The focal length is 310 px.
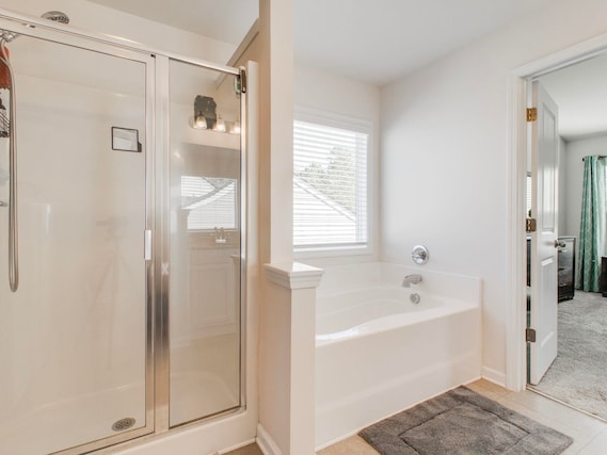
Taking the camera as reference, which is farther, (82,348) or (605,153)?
(605,153)

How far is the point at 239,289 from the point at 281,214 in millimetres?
478

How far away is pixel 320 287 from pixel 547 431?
171cm

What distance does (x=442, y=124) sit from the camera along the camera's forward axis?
2.53 meters

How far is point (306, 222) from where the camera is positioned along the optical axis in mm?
2785

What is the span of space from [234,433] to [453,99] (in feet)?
8.81

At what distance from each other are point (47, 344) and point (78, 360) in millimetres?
187

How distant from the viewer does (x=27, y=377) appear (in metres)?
1.76

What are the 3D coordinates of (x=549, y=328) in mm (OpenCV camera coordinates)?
(1855, 763, 2334)

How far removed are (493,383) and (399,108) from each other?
2.37 meters

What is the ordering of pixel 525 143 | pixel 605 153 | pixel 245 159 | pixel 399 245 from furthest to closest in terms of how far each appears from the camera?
pixel 605 153 > pixel 399 245 > pixel 525 143 > pixel 245 159

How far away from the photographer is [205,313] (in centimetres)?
183

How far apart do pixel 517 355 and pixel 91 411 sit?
2614mm

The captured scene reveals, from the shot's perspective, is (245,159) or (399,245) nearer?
(245,159)

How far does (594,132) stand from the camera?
183 inches

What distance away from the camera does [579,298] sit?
14.3 feet

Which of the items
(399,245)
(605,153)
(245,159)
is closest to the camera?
(245,159)

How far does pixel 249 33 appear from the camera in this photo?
6.02 feet

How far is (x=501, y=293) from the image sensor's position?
214cm

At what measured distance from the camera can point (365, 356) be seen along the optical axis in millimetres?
1727

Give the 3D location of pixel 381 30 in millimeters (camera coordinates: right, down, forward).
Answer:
(547, -1383, 2197)

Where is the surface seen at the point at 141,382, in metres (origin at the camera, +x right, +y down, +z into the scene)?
(-0.89, 0.85, 1.75)
